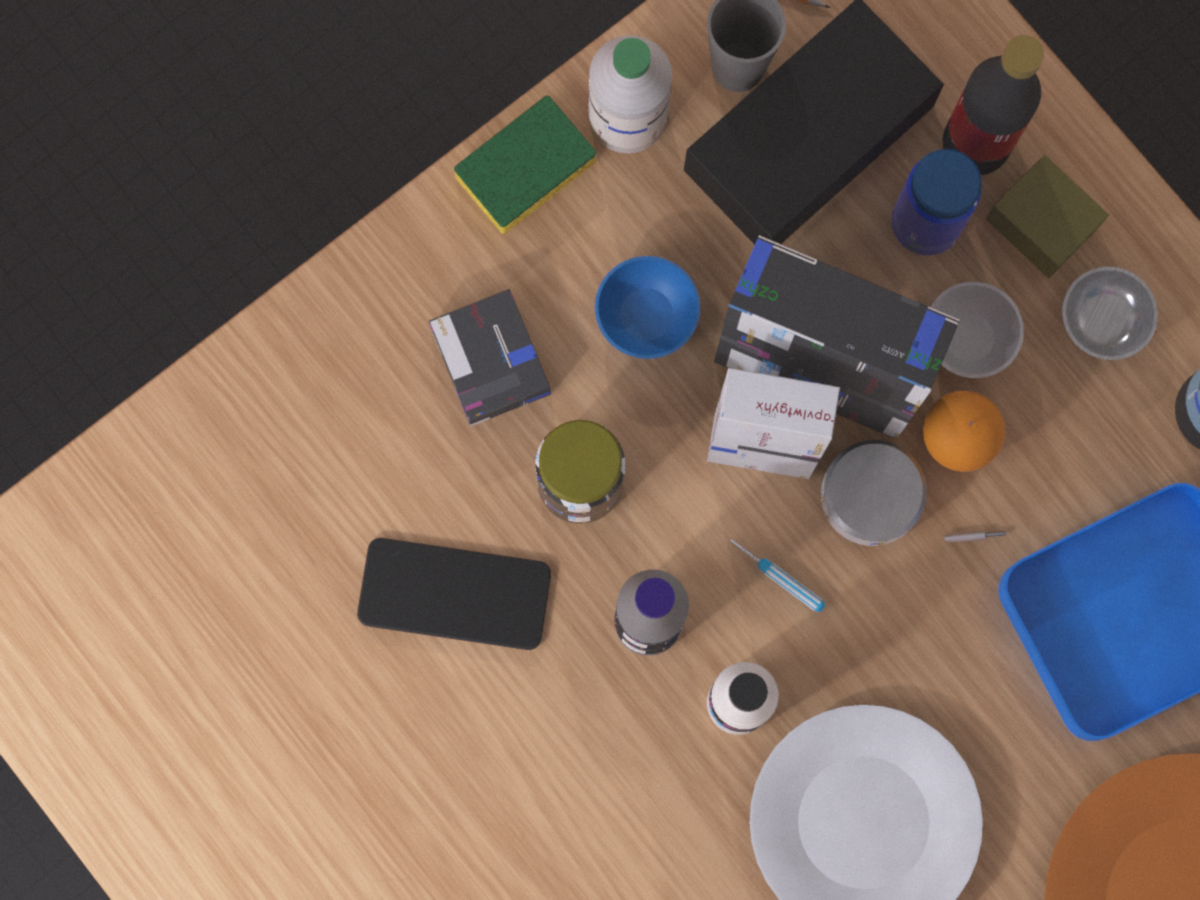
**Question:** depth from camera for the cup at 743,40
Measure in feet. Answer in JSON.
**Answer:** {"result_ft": 7.1}

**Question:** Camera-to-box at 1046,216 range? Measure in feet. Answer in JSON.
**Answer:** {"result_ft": 6.9}

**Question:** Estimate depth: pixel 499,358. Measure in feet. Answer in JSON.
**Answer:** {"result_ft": 6.9}

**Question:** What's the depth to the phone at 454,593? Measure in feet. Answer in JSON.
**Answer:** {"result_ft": 6.8}

